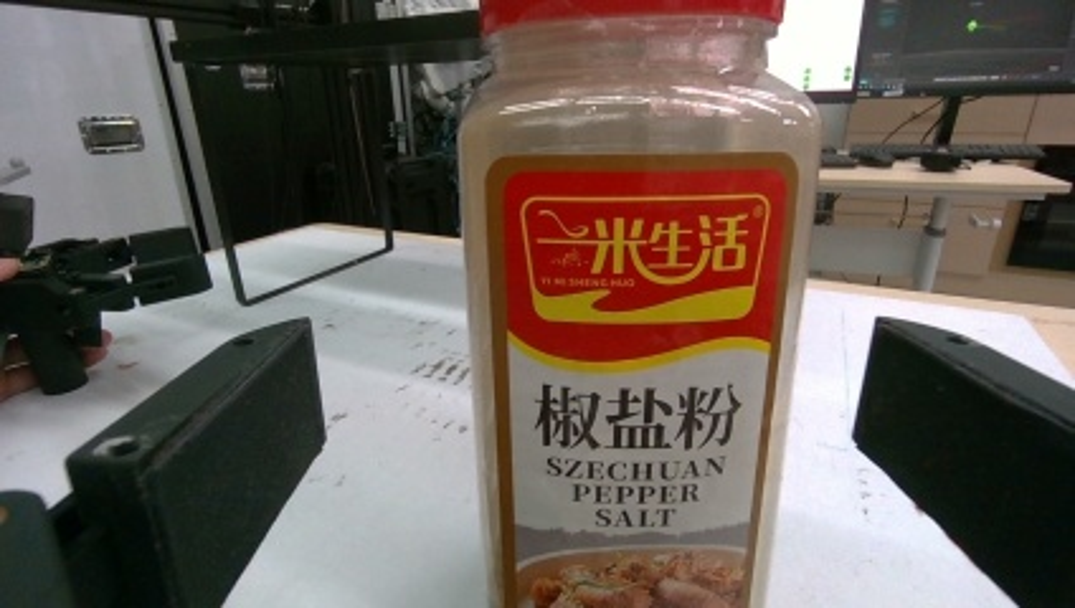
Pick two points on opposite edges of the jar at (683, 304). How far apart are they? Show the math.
Physical size ≈ 6.5 cm
Edges: (470, 304), (799, 304)
Apparent size = 799 - 470 = 329 px
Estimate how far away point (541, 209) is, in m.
0.10
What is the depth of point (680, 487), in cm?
11.2
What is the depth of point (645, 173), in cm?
9.4
